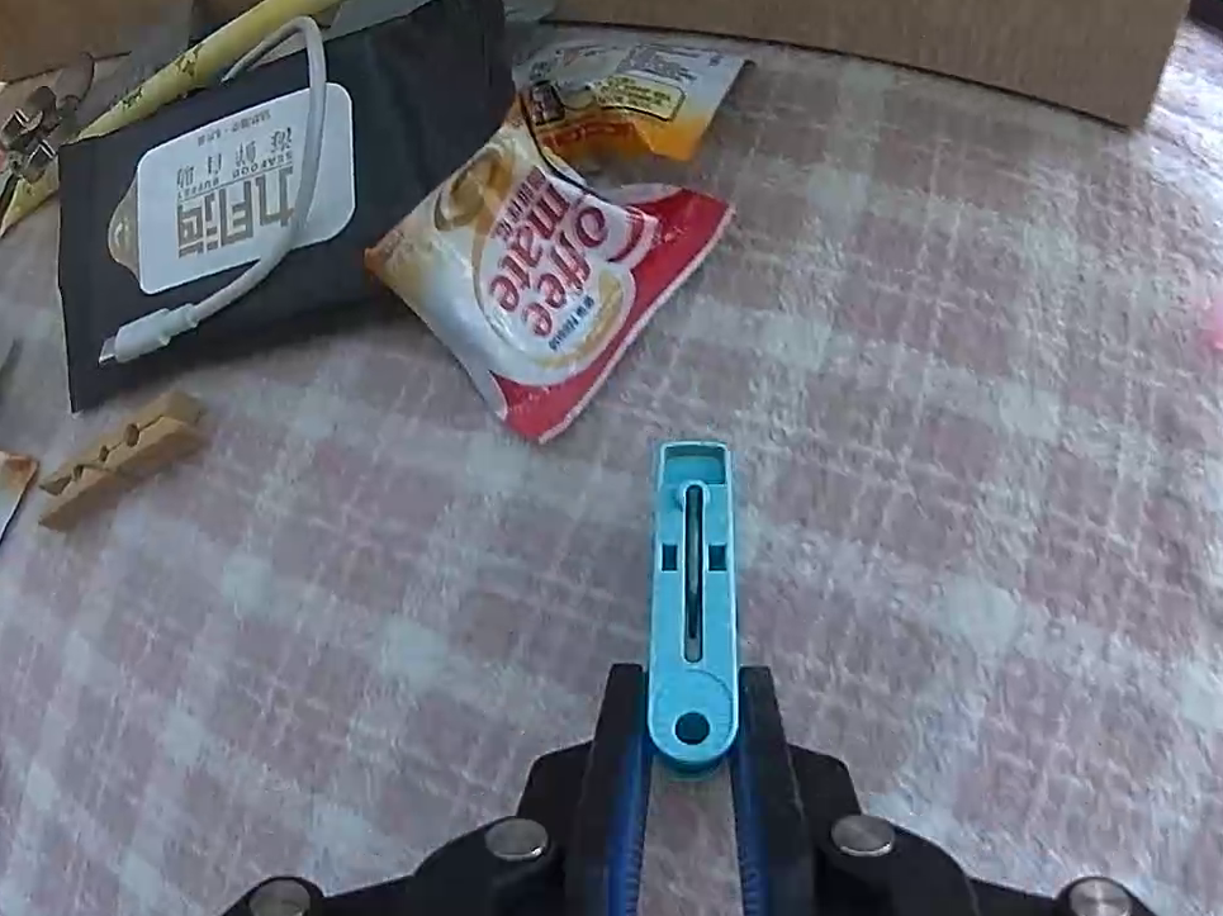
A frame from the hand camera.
gripper opening for the blue plastic clothes peg: 1.4 cm
range to the blue plastic clothes peg: 12.4 cm
depth at the black wet-wipe pack: 15.5 cm
